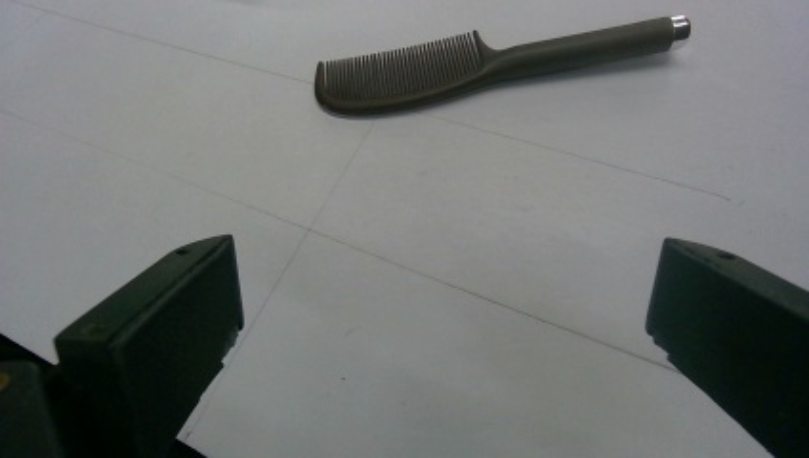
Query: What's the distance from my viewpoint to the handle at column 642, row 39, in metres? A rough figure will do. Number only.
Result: 0.23
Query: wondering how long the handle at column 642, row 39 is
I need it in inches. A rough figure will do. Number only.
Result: 5
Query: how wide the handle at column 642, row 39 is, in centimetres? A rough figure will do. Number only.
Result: 2
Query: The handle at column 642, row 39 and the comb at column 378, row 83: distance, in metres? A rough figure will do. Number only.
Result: 0.15
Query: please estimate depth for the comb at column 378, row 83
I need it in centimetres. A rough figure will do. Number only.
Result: 26
